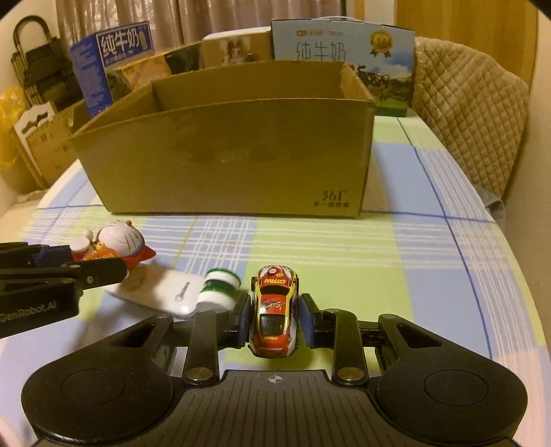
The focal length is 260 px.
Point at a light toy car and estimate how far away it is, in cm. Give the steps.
Pixel: (274, 311)
Endpoints: (254, 311), (296, 312)
Size in the image = √((296 - 254)² + (312 - 311)²) = 42 px
Actual size ≈ 2.1 cm
Distance from the camera = focal length · actual size / size in the image = 260 · 2.1 / 42 = 13.0 cm
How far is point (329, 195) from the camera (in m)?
0.24
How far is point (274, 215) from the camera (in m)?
0.28
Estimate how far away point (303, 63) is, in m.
0.32
